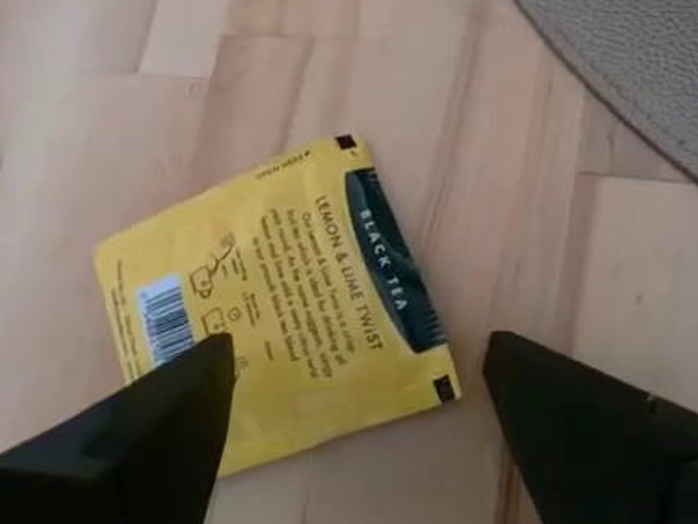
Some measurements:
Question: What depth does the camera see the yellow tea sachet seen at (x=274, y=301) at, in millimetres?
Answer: 116 mm.

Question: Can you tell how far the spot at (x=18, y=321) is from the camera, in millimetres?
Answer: 135 mm.

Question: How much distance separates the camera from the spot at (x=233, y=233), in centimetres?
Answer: 12.1 cm.

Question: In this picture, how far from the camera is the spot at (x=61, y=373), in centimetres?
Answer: 13.0 cm.

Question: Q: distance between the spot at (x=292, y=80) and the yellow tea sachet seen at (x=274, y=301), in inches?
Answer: 2.2 in.

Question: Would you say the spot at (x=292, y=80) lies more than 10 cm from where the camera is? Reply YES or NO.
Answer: YES.

